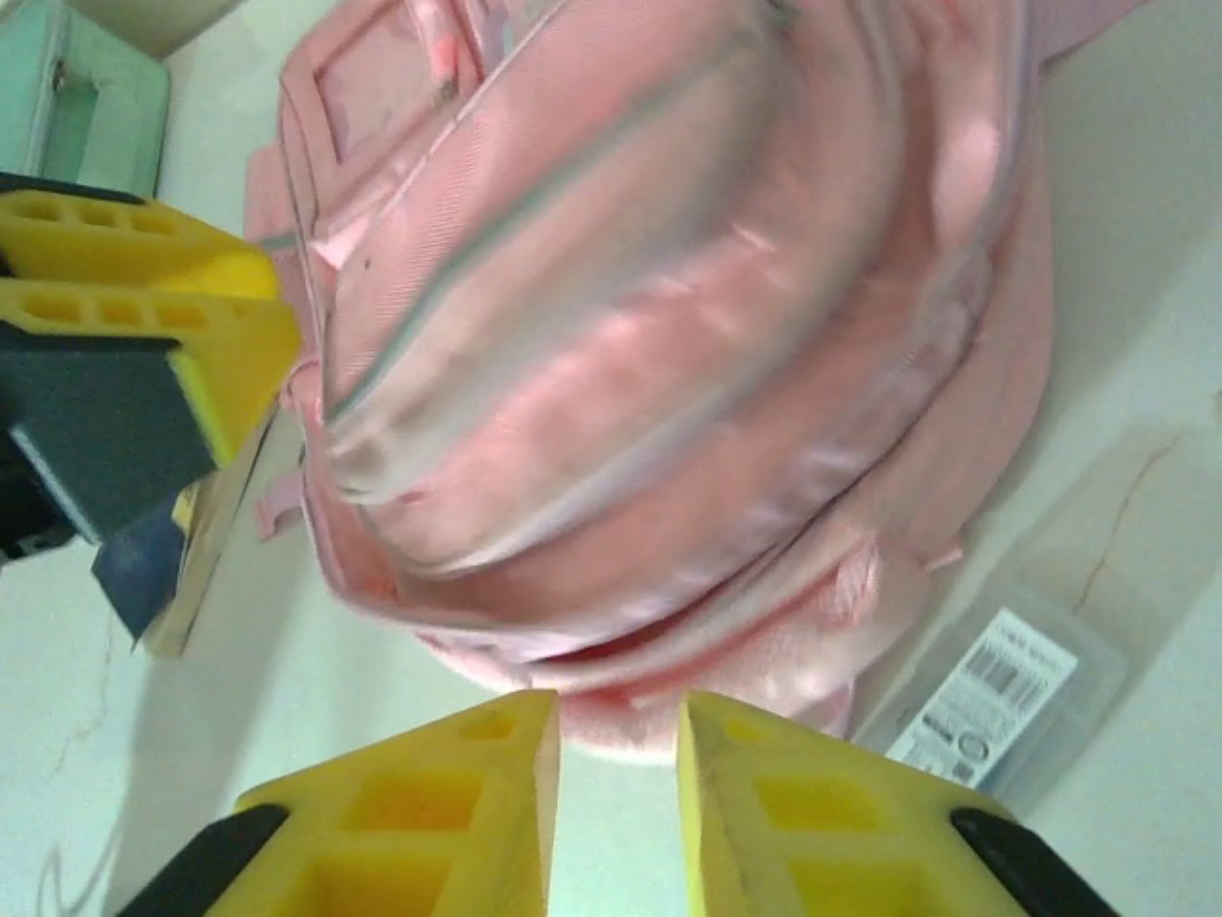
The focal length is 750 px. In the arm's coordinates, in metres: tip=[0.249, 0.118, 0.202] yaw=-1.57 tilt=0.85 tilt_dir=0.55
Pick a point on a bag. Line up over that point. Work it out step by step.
Bag: at (676, 285)
Where the gripper would land: (903, 668)
Gap right in the picture ~ -0.034 m
Gap up in the picture ~ 0.105 m
Picture right, in the arm's axes = (cos(yaw), sin(yaw)) = (cos(-1.57), sin(-1.57)) = (0.001, -1.000)
Picture up, in the arm's axes = (-sin(yaw), cos(yaw)) = (1.000, 0.001)
Move = gap right * picture right + gap up * picture up = -0.034 * (0.001, -1.000) + 0.105 * (1.000, 0.001) = (0.105, 0.034) m
New position = tip + move = (0.249, 0.118) + (0.105, 0.034) = (0.354, 0.152) m
Length of the move = sqrt(0.105**2 + 0.034**2) = 0.110 m
Lined up before moving (within 0.02 m)? 0.110 >= 0.02, so no
